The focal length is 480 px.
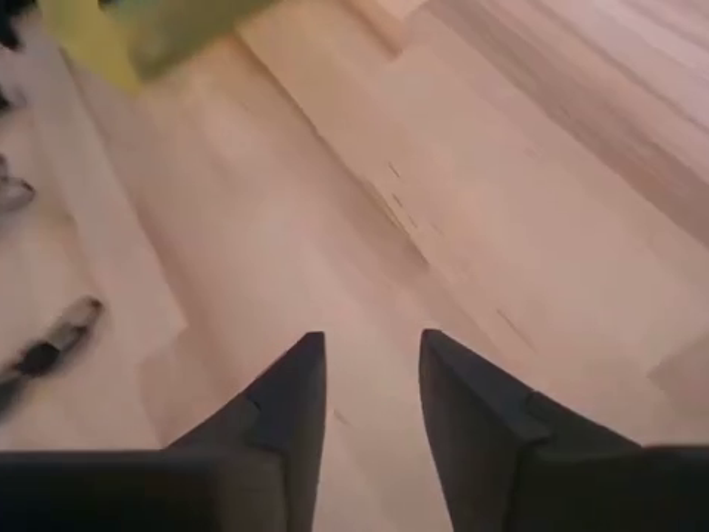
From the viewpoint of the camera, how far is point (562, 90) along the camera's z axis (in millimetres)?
293

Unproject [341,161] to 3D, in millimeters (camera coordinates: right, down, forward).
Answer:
(-8, -67, 310)

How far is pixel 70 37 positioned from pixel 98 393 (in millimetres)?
245

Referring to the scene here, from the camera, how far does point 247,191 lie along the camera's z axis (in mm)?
319

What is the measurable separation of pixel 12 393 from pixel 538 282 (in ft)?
1.089

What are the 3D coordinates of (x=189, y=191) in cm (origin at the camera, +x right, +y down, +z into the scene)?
(-11.6, -5.2, 33.1)

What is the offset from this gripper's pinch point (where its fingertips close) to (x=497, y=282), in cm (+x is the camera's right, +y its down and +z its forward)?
(7.1, -1.0, 15.0)

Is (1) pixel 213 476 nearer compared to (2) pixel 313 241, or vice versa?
(1) pixel 213 476

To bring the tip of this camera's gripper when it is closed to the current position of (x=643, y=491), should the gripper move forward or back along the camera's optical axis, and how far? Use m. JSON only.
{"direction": "back", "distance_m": 0.067}

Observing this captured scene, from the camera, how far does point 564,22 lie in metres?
0.310

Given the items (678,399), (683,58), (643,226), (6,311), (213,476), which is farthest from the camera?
(6,311)

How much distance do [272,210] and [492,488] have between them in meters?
0.258

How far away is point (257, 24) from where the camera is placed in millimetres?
376

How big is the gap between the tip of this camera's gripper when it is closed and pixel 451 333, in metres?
0.154

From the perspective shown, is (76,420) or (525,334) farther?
(76,420)

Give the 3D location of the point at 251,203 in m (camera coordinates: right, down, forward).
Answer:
(-0.068, -0.042, 0.315)

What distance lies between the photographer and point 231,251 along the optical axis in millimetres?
305

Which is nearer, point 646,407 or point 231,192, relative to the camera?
point 646,407

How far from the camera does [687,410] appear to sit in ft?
0.723

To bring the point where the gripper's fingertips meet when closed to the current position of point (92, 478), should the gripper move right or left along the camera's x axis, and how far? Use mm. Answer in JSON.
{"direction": "left", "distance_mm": 24}

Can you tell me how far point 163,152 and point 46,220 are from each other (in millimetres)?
106

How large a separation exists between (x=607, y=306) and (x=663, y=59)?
15.5 cm

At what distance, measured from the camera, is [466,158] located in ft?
0.956

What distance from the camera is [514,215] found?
0.272 meters

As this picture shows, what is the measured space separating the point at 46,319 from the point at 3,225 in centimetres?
10.4

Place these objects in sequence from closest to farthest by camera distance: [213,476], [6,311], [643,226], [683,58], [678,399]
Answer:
[213,476], [678,399], [643,226], [683,58], [6,311]

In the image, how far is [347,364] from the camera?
262 mm
